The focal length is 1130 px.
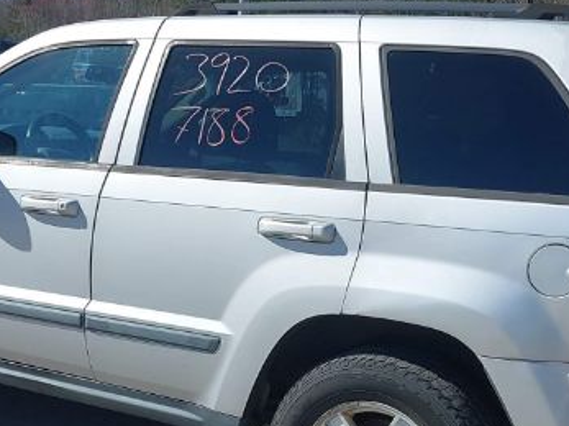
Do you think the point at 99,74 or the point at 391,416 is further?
the point at 99,74

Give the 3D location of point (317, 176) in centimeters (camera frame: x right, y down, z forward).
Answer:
(11, -13, 395)

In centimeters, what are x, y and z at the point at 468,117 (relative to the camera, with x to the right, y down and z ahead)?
(60, -31, 379)

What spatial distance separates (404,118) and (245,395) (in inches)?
44.1

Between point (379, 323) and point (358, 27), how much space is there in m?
1.06

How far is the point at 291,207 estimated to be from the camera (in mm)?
3889

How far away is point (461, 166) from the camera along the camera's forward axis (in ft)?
12.2

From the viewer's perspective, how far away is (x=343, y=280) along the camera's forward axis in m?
3.74

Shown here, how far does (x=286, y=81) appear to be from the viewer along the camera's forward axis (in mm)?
4151

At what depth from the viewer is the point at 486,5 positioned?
4.29 meters

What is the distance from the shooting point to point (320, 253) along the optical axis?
382cm

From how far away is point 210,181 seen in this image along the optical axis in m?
4.11

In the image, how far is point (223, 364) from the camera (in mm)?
4025

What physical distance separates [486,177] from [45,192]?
1766 millimetres

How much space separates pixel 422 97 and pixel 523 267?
0.73 metres

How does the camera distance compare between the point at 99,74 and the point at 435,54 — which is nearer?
the point at 435,54

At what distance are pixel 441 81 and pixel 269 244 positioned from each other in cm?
80

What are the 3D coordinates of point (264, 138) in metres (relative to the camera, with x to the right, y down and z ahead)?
(-0.07, -0.27, 4.12)

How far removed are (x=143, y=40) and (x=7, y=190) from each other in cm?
81

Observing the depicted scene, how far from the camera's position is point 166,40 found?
175 inches
